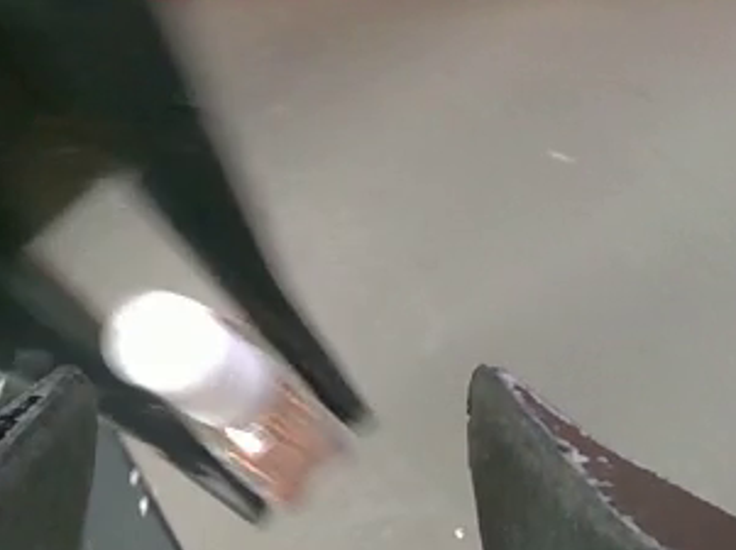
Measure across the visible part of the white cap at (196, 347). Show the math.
Real size ≈ 1.5 cm
Edge pixels: (167, 400), (214, 315)
Size in the image = √((214 - 167)² + (400 - 315)²) = 97 px
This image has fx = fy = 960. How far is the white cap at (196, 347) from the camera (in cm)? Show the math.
Distance = focal length × real size / size in the image = 960 × 1.5 / 97 = 14.8 cm
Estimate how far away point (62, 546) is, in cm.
12.4
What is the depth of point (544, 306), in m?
0.493
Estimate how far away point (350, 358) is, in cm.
51.2
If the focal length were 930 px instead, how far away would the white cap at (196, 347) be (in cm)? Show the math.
Distance = focal length × real size / size in the image = 930 × 1.5 / 97 = 14.4 cm
